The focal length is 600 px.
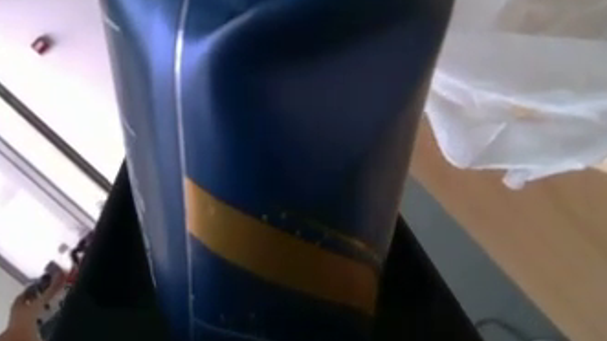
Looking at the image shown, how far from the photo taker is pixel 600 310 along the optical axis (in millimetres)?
1331

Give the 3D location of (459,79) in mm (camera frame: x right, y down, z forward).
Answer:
(97, -59, 408)

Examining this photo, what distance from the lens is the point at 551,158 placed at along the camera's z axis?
0.33 m

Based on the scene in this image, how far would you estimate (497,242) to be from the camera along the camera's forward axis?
1.24 meters

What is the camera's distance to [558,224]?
1.24 m

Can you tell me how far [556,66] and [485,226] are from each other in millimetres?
850

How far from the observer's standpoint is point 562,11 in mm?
511

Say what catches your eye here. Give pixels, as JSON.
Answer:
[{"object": "tube", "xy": [250, 94]}]

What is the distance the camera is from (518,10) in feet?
1.67

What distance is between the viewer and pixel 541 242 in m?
1.25

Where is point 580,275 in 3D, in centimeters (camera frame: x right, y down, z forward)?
(53.0, 20.6, 129.4)

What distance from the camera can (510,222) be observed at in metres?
1.23
